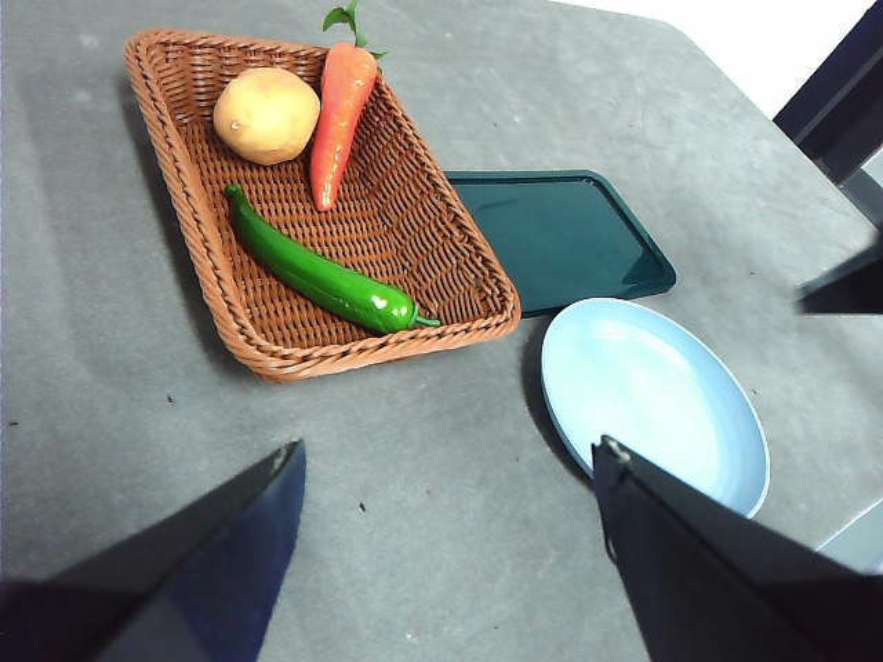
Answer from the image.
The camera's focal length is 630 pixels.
From the viewpoint of someone looking out from the camera, is the yellowish potato on their right or left?
Left.
In a left-right mirrored copy of this photo, which side shows the yellowish potato, right or left?
Right.
